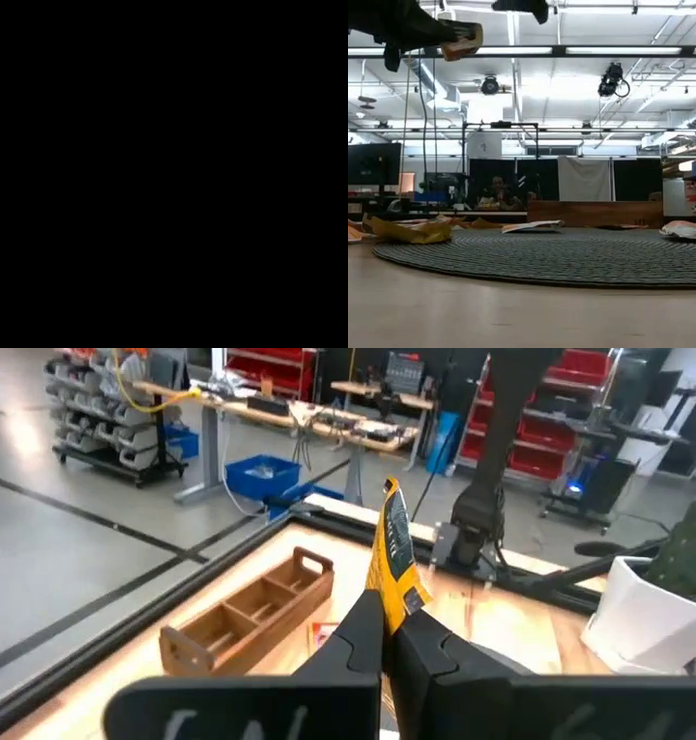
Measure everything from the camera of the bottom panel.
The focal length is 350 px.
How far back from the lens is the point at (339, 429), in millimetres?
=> It's about 2036 millimetres away.
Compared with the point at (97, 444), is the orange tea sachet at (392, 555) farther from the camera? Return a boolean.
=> False
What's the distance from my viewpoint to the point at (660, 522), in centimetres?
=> That's 378.0 centimetres.
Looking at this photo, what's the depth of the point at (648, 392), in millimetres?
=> It's roughly 3292 millimetres from the lens.
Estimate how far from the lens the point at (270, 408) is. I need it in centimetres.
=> Maybe 217.6 centimetres.
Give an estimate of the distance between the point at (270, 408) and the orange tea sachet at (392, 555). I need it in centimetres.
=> Estimated: 231.2 centimetres.
